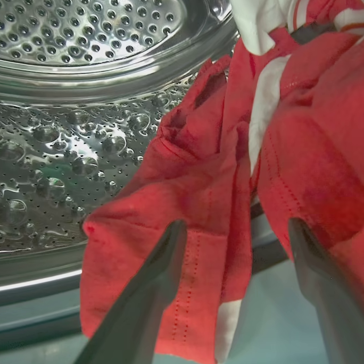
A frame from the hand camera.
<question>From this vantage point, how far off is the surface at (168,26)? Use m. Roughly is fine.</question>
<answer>0.31</answer>
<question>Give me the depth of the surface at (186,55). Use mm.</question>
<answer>322</answer>
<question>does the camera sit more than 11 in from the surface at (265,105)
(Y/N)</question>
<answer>N.</answer>
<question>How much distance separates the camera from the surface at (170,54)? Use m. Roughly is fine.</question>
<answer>0.33</answer>
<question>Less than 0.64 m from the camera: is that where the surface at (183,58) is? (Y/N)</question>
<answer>Y.</answer>
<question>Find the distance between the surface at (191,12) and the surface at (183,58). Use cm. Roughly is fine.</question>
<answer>5</answer>
